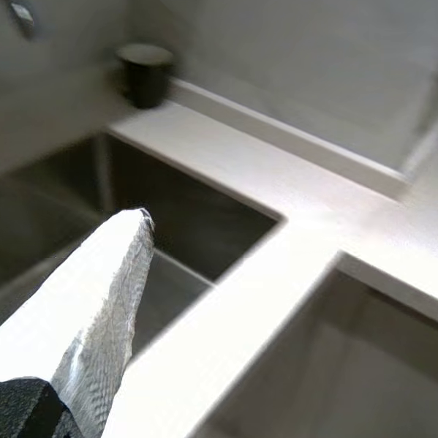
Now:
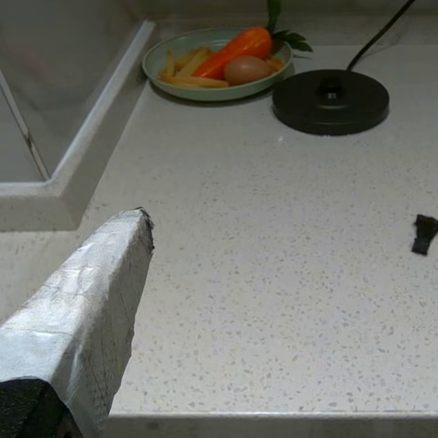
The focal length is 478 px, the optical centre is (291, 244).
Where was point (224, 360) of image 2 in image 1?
[267, 339]
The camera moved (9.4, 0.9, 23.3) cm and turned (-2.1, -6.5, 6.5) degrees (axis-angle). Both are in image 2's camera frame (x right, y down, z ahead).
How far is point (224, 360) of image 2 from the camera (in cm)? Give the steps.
Same point in image 1: (267, 339)
Lens distortion: small
Corrected for the turn = (267, 339) rotated by (2.1, 6.5, -6.5) degrees = (331, 320)
Disparity in x = 331 - 224 = 107 px
Pixels from centre = 331 - 291 = 40 px
Depth = (focal length × move right - pixels from centre × move ahead) / disparity = (478 × 9.4 - 40 × 23.3) / 107 = (4493.2 - 932) / 107 = 3561.2 / 107 = 33.3 cm
